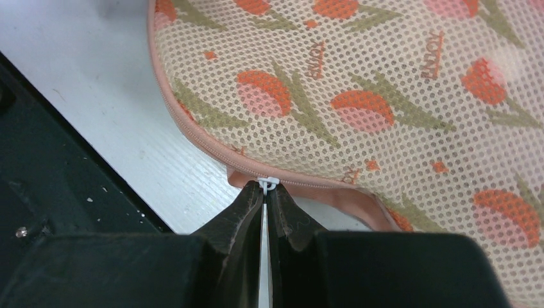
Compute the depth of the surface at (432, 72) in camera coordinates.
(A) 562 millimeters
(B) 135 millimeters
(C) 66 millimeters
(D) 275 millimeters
B

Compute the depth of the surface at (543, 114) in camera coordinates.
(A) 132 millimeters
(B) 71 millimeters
A

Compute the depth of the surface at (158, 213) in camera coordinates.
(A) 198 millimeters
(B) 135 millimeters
A

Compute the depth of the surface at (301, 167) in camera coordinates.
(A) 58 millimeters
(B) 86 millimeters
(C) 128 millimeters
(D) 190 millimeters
C

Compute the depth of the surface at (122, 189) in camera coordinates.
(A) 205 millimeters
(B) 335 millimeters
A

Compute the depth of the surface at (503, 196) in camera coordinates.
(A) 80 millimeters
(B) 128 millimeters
B

